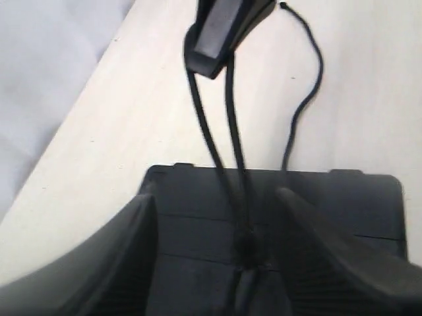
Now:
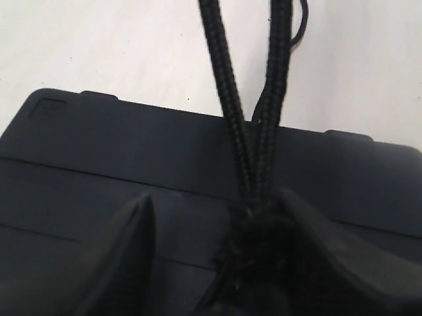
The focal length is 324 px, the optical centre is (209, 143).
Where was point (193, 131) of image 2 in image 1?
[240, 182]
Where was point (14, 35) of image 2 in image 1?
[125, 126]
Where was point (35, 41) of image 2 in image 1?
[139, 127]
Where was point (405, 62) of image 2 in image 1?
[408, 94]
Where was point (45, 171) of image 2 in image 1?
[162, 216]
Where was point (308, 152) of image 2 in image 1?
[314, 186]
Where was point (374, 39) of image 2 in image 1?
[381, 78]
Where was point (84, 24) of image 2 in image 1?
[166, 109]
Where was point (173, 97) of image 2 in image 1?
[230, 152]
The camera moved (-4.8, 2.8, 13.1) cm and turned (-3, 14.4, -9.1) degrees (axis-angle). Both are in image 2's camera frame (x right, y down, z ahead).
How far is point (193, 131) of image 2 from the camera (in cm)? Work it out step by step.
Same point in image 1: (240, 182)
Lens distortion: small
Without the rotation = (240, 182) rotated by (3, -14.4, 9.1) degrees = (153, 163)
Parallax in x = 153 - 193 = -40 px
Pixels from centre = 153 - 209 = -56 px
Depth = (focal length · move right - pixels from centre · move ahead) / parallax = (324 · (-4.8) - (-56) · 13.1) / (-40) = (-1555.2 - (-733.6)) / (-40) = -821.6 / (-40) = 20.5 cm
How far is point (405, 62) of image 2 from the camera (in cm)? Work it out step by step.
Same point in image 1: (408, 94)
Lens distortion: small
Without the rotation = (408, 94) rotated by (3, -14.4, 9.1) degrees = (316, 106)
Parallax in x = 316 - 405 = -89 px
Pixels from centre = 316 - 209 = 107 px
Depth = (focal length · move right - pixels from centre · move ahead) / parallax = (324 · (-4.8) - 107 · 13.1) / (-89) = (-1555.2 - 1401.7) / (-89) = -2956.9 / (-89) = 33.2 cm
